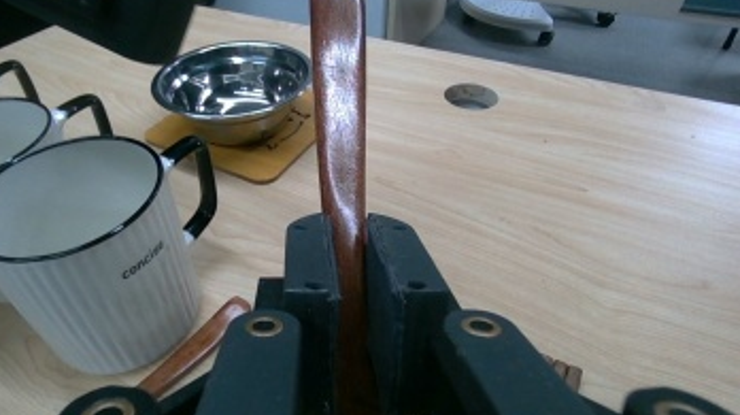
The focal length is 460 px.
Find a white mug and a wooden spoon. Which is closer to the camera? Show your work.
White mug: pixel (101, 313), depth ~ 20.7 cm
Wooden spoon: pixel (200, 345), depth ~ 25.0 cm
Comparison: 20.7 < 25.0
Closer to the camera: white mug
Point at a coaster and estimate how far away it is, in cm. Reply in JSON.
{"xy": [256, 162], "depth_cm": 37.0}
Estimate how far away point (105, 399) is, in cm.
6.0
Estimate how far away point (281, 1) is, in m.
1.745
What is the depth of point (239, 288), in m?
0.285
